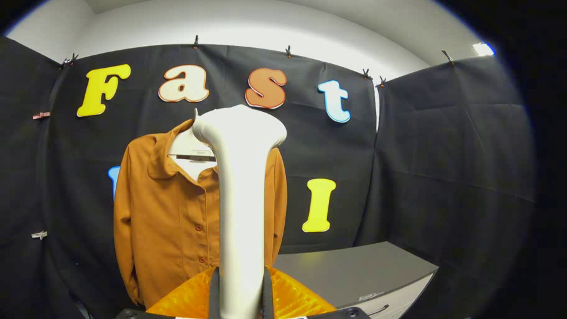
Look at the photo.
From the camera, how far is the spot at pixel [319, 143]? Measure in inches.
40.7 in.
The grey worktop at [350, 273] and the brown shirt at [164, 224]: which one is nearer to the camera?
The brown shirt is in front.
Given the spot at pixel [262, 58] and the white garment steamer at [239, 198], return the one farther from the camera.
The spot at pixel [262, 58] is the more distant one.
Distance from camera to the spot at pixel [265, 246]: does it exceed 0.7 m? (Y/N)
N
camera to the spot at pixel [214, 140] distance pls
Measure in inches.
Estimated at 5.3 in.
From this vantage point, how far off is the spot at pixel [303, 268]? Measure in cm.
Depth: 50.2 cm.
